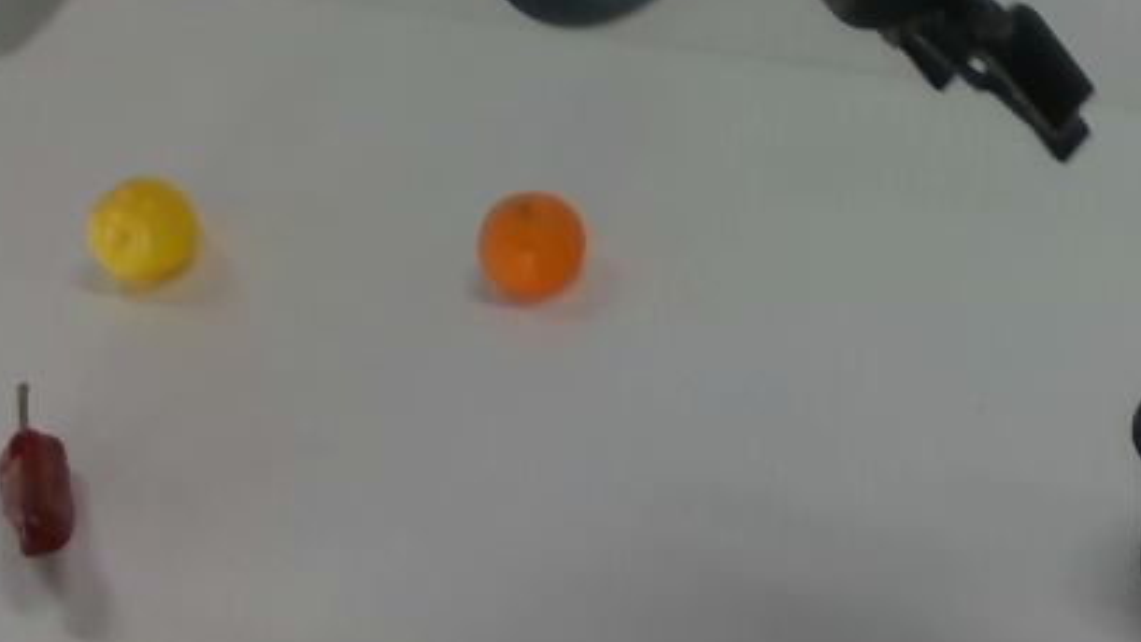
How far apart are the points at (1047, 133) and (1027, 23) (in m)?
0.08
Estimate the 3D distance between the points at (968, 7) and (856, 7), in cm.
5.1
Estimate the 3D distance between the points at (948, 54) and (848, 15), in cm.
5.3
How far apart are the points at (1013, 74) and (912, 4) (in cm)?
5.2
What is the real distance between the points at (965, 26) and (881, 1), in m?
0.04
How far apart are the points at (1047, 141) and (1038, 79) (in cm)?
6.0
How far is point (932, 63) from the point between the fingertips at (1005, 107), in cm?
4.6
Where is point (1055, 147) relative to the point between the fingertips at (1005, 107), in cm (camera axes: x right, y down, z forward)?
1.7, 1.9, -4.4
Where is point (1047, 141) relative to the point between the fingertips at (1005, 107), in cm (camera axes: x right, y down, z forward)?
1.2, 1.7, -4.9
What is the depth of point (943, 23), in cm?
74.1
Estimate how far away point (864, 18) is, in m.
0.73
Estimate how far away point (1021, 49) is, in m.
0.72
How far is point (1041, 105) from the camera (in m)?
0.74
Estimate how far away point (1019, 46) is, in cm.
72.1
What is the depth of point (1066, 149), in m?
0.78
